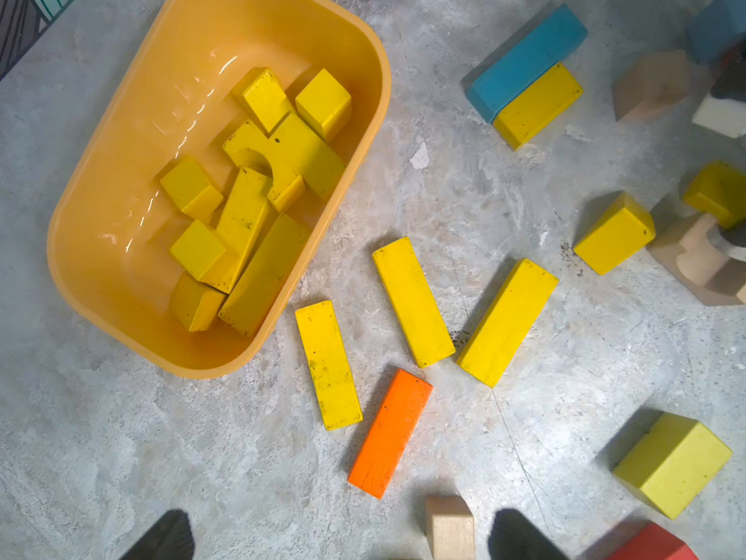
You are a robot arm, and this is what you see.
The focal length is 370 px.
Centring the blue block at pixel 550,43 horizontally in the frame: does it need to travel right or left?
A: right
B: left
B
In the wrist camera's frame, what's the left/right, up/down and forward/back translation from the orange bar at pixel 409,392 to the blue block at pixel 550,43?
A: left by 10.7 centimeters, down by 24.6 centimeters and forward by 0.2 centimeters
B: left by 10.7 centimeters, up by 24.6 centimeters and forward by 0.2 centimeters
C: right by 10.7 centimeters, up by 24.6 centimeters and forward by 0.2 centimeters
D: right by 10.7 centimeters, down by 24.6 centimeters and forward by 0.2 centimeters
C
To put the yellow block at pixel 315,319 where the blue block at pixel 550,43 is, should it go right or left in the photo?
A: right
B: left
A
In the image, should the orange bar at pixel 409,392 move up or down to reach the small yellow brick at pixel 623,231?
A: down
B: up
B
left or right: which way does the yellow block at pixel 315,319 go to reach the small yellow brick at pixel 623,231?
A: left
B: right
B
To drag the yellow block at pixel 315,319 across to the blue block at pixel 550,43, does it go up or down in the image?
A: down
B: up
B
